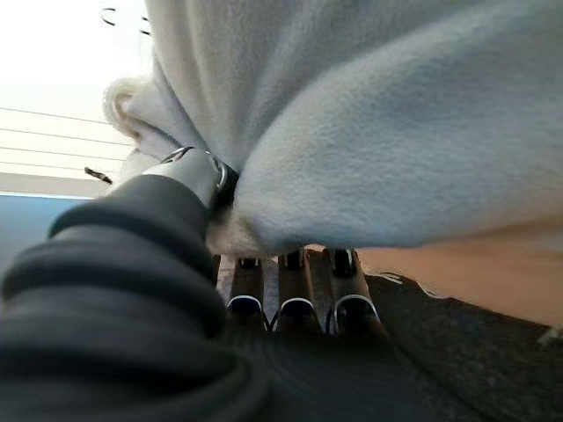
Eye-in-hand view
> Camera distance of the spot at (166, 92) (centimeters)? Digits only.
11.7
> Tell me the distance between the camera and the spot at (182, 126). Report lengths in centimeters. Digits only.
11.8
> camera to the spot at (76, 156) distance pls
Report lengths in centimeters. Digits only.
92.0
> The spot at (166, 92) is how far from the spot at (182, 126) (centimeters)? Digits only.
1.5
